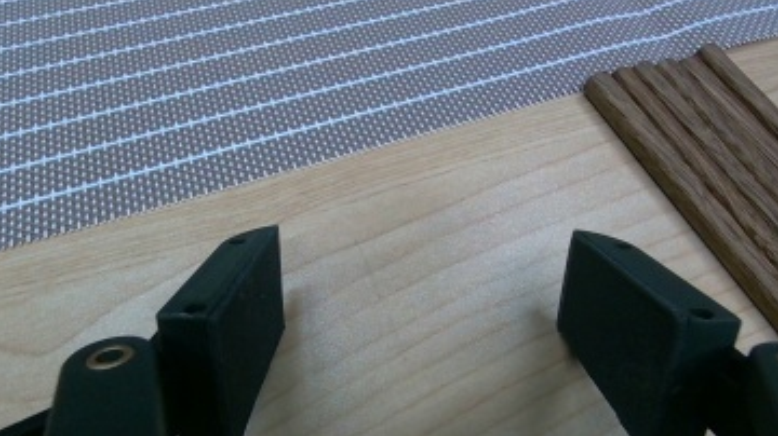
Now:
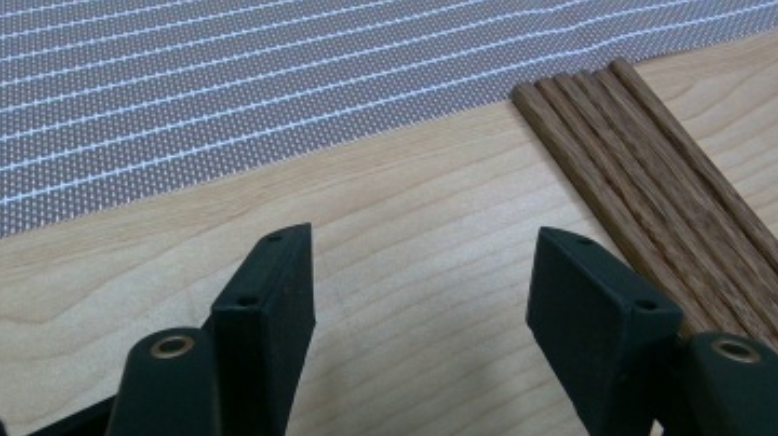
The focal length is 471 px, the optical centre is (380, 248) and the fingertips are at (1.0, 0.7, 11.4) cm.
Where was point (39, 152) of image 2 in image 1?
[44, 152]
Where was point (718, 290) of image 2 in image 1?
out of view
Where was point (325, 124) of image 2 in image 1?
[369, 120]
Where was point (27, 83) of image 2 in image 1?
[32, 74]
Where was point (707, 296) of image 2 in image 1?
out of view
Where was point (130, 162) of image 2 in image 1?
[146, 164]
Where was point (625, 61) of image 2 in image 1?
[717, 47]
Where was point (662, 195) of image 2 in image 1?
[777, 206]
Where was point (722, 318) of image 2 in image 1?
out of view
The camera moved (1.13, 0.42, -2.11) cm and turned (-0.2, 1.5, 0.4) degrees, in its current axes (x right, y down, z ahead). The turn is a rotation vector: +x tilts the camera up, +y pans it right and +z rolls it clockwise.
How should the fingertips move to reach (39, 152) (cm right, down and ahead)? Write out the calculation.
In image 1: (44, 152)
Lens distortion: small
With the camera's turn undone = (44, 152) rotated by (0.2, -1.5, -0.4) degrees = (24, 151)
Shift in x = 24 - 39 = -15 px
Pixels from centre = 24 - 380 = -356 px
Depth = (focal length × move right - pixels from centre × move ahead) / shift = (471 × 1.13 - (-356) × (-2.11)) / (-15) = (532.23 - 751.16) / (-15) = -218.93 / (-15) = 14.6 cm
Right of the camera = (x - centre x) × depth / focal length = (39 - 380) × 14.6 / 471 = -10.6 cm
Down from the camera = (y - centre y) × depth / focal length = (152 - 248) × 14.6 / 471 = -3.0 cm
Offset = (right, down, depth) - fingertips = (-10.6, -3.0, 14.6) - (1.0, 0.7, 11.4) = (-11.6, -3.7, 3.2) cm
Between the fingers? no
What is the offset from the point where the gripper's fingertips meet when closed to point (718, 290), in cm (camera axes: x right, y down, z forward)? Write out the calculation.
In image 1: out of view, so can't triangulate
Estimated depth ≈ 12.8 cm
Right of the camera = (x - centre x) × depth / focal length = (718 - 380) × 12.8 / 471 = 9.2 cm
Down from the camera = (y - centre y) × depth / focal length = (290 - 248) × 12.8 / 471 = 1.1 cm
Offset = (right, down, depth) - fingertips = (9.2, 1.1, 12.8) - (1.0, 0.7, 11.4) = (8.2, 0.4, 1.4) cm
Between the fingers? no
